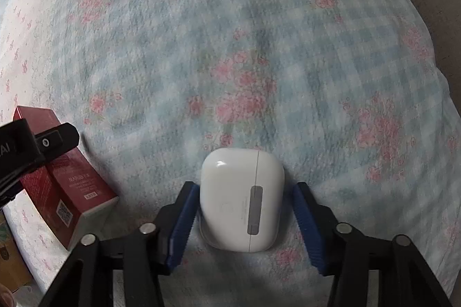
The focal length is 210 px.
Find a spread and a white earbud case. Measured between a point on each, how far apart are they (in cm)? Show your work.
Spread: at (243, 36), depth ≈ 11.6 cm
White earbud case: at (242, 201), depth ≈ 9.9 cm
Gap across the image ≈ 9.1 cm
Depth gap = 11.6 − 9.9 = 1.7 cm
Straight-line distance = √(gap across the image² + depth gap²) = √(9.1² + 1.7²) = 9.3 cm
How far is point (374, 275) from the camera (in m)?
0.111
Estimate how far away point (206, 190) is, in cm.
10.3
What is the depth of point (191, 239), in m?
0.118
